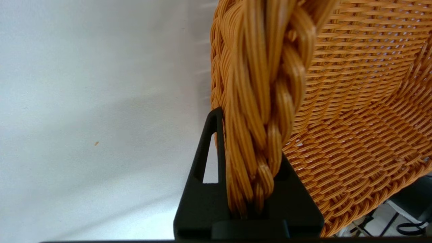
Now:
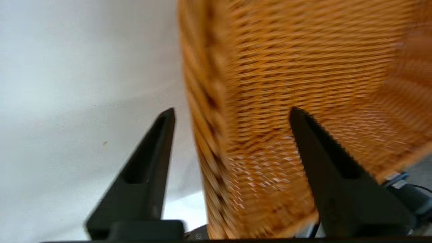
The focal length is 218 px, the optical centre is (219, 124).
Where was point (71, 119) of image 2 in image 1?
[58, 119]
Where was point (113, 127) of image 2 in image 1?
[105, 126]
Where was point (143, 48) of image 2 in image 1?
[131, 39]
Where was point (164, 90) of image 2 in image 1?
[158, 85]
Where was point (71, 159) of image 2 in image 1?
[63, 160]
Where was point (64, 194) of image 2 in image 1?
[59, 196]
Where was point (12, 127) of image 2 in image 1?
out of view
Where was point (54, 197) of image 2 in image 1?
[48, 199]
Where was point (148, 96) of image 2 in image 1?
[140, 91]
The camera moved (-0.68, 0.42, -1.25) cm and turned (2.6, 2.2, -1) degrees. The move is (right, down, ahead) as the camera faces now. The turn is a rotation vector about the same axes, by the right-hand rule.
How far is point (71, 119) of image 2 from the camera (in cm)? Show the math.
In image 1: (58, 119)
Lens distortion: small
Without the rotation = (58, 119) rotated by (-2.6, -2.2, 1) degrees = (45, 126)
Disparity in x = 45 − 71 = -26 px
Pixels from centre = 45 − 219 = -174 px
Depth = (focal length × move right − pixels from centre × move ahead) ÷ disparity = (218 × (-0.68) − (-174) × (-1.25)) ÷ (-26) = (-148.24 − 217.5) ÷ (-26) = -365.74 ÷ (-26) = 14.1 cm
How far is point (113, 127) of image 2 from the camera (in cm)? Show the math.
In image 1: (105, 126)
Lens distortion: small
Without the rotation = (105, 126) rotated by (-2.6, -2.2, 1) degrees = (94, 134)
Disparity in x = 94 − 113 = -19 px
Pixels from centre = 94 − 219 = -125 px
Depth = (focal length × move right − pixels from centre × move ahead) ÷ disparity = (218 × (-0.68) − (-125) × (-1.25)) ÷ (-19) = (-148.24 − 156.25) ÷ (-19) = -304.49 ÷ (-19) = 16.0 cm
